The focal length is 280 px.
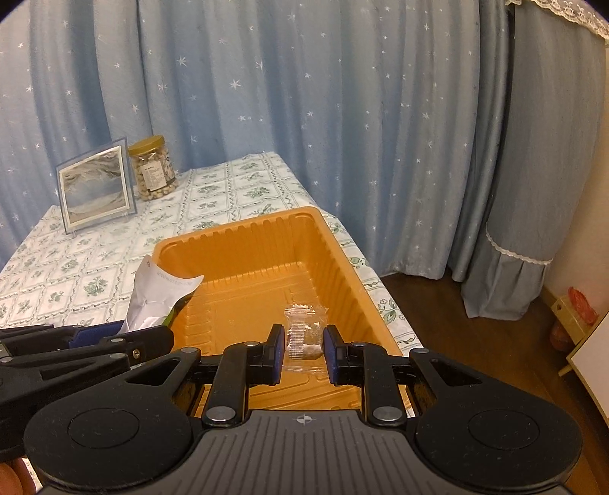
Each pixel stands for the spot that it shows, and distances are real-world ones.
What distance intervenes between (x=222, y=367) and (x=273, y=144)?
2.577 feet

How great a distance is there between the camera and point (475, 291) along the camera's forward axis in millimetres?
1145

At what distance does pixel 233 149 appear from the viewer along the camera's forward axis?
29.82 inches

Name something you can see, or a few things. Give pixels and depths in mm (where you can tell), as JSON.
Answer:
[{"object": "dark floor", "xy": [475, 335], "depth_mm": 1084}, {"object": "small clear-wrapped snack", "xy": [302, 333]}]

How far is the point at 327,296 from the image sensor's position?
0.298 metres

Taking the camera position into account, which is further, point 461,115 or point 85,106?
point 461,115

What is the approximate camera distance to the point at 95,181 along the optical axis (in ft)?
1.601

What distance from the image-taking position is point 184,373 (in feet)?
0.239

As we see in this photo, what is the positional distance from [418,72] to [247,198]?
78.1cm

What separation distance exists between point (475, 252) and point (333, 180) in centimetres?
75.4

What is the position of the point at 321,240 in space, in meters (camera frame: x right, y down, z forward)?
(0.019, -0.026, 0.310)

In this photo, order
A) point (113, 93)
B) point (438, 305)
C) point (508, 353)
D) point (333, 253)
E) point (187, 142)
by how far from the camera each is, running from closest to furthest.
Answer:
point (333, 253), point (113, 93), point (187, 142), point (508, 353), point (438, 305)

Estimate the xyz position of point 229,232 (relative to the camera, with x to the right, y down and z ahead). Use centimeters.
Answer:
(-9.1, -3.9, 34.1)

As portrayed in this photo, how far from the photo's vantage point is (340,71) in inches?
28.51

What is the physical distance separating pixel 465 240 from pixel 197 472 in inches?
53.68

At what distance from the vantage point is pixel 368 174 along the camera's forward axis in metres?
0.874

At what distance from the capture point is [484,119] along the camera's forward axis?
83.8cm

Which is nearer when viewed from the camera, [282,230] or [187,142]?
[282,230]
